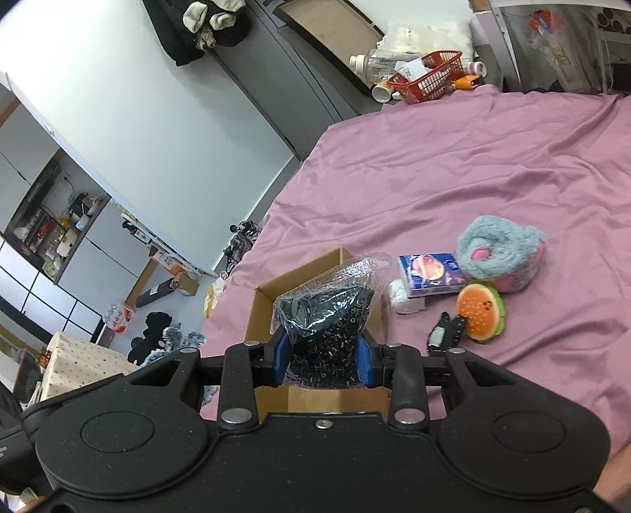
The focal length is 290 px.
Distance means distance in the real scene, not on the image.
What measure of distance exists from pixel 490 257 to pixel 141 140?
1459 millimetres

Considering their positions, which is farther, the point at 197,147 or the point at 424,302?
the point at 197,147

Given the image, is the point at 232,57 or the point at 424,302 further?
the point at 232,57

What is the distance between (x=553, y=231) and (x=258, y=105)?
5.443 feet

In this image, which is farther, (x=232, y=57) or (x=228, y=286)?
(x=232, y=57)

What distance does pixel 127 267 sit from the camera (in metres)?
2.08

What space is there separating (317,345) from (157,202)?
1.42 metres

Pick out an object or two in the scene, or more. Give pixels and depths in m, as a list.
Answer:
- bead bag (327, 320): 0.121 m
- blue packet (432, 275): 0.302 m

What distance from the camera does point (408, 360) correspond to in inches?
3.35

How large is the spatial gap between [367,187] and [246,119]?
1295 mm

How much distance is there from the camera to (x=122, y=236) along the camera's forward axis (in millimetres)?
2013

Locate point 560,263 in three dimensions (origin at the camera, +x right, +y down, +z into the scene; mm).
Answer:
(259, 3, 247)

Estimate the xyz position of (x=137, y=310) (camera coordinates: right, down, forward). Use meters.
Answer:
(-1.506, 0.404, 2.005)

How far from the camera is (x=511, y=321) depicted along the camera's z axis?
0.25 meters

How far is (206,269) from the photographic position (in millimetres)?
1528

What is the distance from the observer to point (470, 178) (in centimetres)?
38.0

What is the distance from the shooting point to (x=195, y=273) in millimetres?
1667

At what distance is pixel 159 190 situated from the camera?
1.25 metres
